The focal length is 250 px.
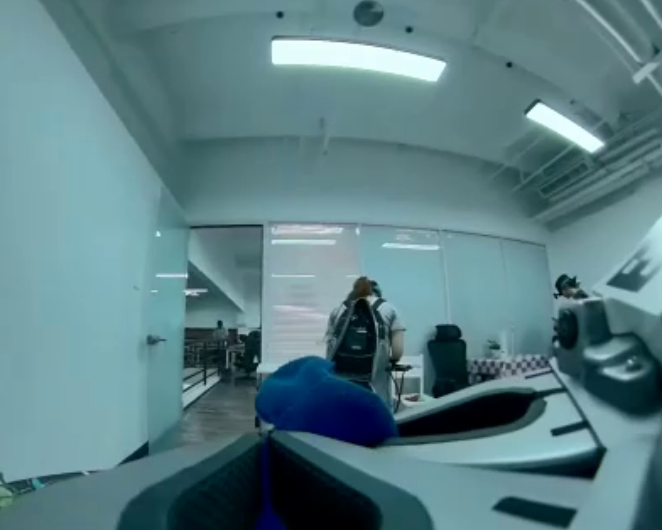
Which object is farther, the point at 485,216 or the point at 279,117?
the point at 485,216

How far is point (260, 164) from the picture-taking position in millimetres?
3007

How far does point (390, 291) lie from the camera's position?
3.101 metres

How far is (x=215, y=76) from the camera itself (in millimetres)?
2085

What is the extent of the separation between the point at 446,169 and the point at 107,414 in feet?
14.692

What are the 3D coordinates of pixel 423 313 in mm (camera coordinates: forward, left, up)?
(3090, -1117, -552)

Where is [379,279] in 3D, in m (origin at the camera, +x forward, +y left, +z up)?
(3.117, -0.573, -0.165)

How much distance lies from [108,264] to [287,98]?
93.73 inches

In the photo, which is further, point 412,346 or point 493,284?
point 493,284

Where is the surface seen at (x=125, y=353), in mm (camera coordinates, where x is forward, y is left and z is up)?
(1298, 1380, -588)

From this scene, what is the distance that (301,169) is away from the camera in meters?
3.097

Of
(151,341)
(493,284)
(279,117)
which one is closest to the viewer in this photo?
(151,341)

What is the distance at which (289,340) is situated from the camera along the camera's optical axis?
106.61 inches

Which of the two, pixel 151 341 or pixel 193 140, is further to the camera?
pixel 193 140

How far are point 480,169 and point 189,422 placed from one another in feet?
16.981

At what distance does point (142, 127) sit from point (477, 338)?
4296 mm

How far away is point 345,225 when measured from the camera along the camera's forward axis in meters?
3.187

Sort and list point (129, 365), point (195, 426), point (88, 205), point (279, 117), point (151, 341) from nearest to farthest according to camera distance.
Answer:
1. point (88, 205)
2. point (129, 365)
3. point (151, 341)
4. point (195, 426)
5. point (279, 117)

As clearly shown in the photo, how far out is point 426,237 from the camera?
11.104 ft

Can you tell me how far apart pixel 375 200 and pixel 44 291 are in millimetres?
3244

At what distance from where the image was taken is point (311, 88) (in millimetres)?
2425

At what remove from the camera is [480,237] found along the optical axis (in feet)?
11.584

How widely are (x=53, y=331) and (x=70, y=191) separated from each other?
2.431ft
